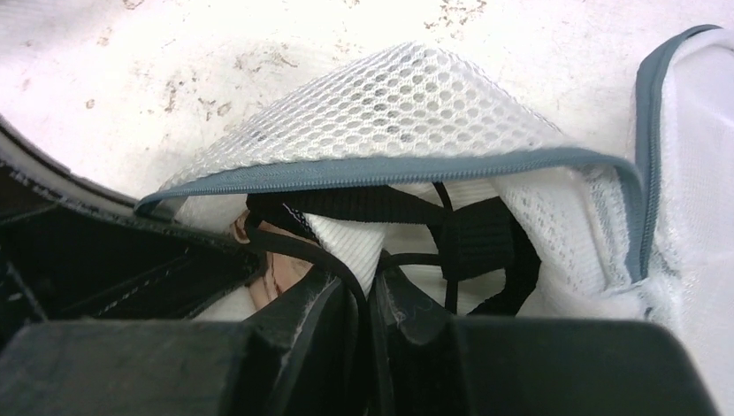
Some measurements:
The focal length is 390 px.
How much is the distance from the surface at [195, 42] to the surface at [588, 137]? Tell me briefly. The 3D distance between the surface at [195, 42] and the surface at [588, 137] comes to 0.247 m.
How much is the distance from the surface at [133, 246] to the surface at [150, 276]? Tell me briefly. The 3D distance between the surface at [133, 246] and the surface at [150, 276] comes to 0.015 m.
How much is the distance from the surface at [398, 80] to the surface at [254, 162]? Tell me briefly. The 3D distance between the surface at [398, 80] and the surface at [254, 162] comes to 0.046 m.
Can you tell how far the surface at [133, 246] is from the camera? Tell me briefly. From the lens, the surface at [133, 246] is about 0.132 m away.
Where along the depth axis is the surface at [195, 42], counting from the camera? Tell me briefly. The surface at [195, 42] appears at a camera distance of 0.252 m.
